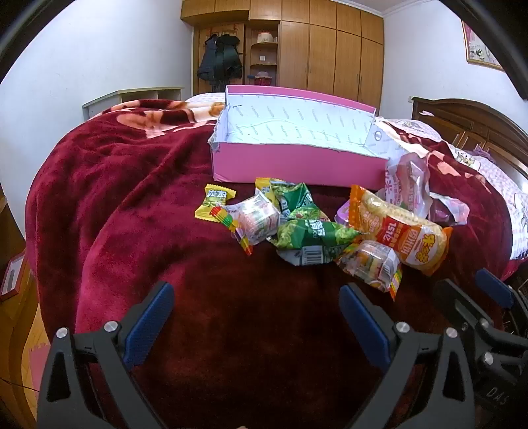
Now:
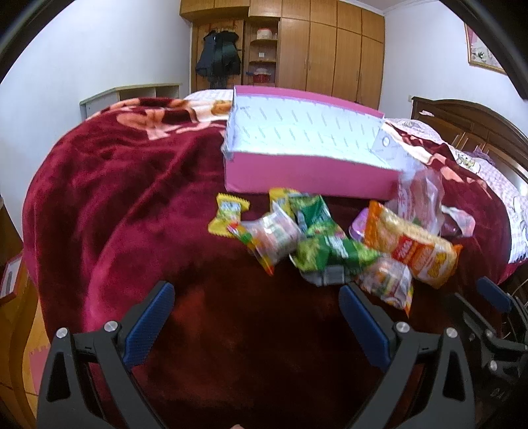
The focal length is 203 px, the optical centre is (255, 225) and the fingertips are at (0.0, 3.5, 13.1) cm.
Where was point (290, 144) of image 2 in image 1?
[283, 140]
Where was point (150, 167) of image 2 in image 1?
[146, 162]
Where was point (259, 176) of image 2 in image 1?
[245, 167]
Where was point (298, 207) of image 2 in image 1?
[281, 193]
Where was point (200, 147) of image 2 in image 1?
[194, 143]
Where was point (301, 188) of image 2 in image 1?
[287, 179]
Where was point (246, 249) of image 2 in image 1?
[228, 232]
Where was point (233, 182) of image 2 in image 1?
[220, 173]
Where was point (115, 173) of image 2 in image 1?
[113, 166]
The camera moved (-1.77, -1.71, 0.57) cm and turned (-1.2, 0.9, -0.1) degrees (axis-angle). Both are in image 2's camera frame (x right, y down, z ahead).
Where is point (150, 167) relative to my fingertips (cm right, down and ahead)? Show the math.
In image 1: (146, 162)
Lens distortion: too large to triangulate
Estimated depth ≈ 21.7 cm
Right of the camera ≈ -12.7 cm
Down from the camera ≈ -7.1 cm
Offset = (right, down, depth) − fingertips = (-12.7, -7.1, 21.7) − (0.0, 3.5, 13.1) = (-12.7, -10.6, 8.6) cm
Is that point where the fingertips would close? no
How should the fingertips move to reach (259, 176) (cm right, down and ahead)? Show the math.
In image 1: (245, 167)
Lens distortion: small
Without the rotation = (245, 167) rotated by (1.2, -0.9, 0.1) degrees = (242, 162)
Disparity in x = 242 − 259 = -17 px
Pixels from centre = 242 − 255 = -13 px
Depth = (focal length × move right − pixels from centre × move ahead) / disparity = (203 × (-1.77) − (-13) × 0.57) / (-17) = (-359.31 − (-7.41)) / (-17) = -351.9 / (-17) = 20.7 cm
Right of the camera = (x − centre x) × depth / focal length = (259 − 255) × 20.7 / 203 = 0.4 cm
Down from the camera = (y − centre y) × depth / focal length = (176 − 225) × 20.7 / 203 = -5.0 cm
Offset = (right, down, depth) − fingertips = (0.4, -5.0, 20.7) − (0.0, 3.5, 13.1) = (0.4, -8.5, 7.6) cm
Is that point where the fingertips would close? no
